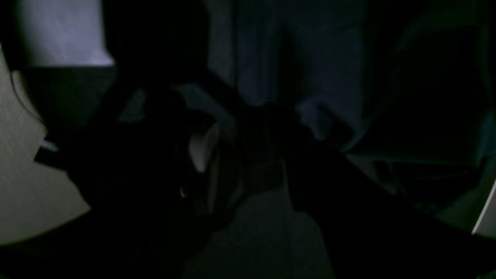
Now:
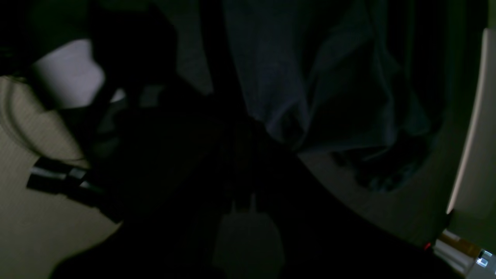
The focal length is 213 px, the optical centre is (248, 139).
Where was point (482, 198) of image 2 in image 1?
out of view
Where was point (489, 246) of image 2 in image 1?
out of view
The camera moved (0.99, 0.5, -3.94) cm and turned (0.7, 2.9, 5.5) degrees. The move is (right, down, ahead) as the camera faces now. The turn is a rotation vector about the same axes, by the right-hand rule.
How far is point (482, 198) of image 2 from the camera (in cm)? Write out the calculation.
Match in image 1: out of view, so can't triangulate
Depth ≈ 65.4 cm
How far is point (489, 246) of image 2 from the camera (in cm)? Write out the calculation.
Match in image 1: out of view, so can't triangulate
Depth ≈ 65.7 cm
